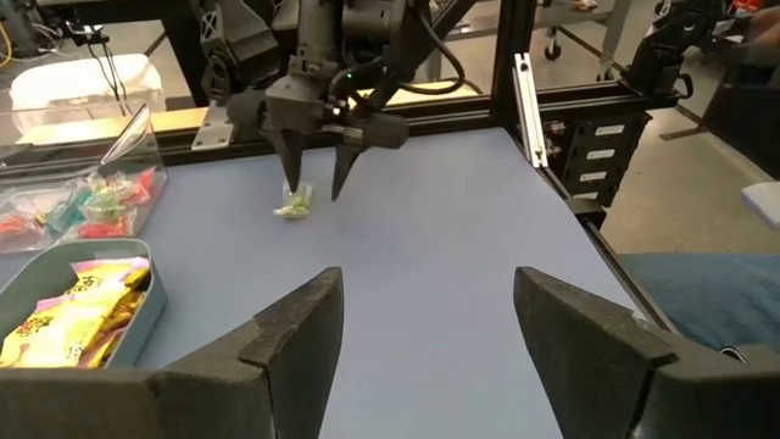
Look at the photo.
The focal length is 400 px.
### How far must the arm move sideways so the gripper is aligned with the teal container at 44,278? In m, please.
0.31 m left

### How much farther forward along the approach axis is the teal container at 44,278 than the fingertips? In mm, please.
204 mm

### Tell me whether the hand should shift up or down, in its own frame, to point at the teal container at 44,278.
down

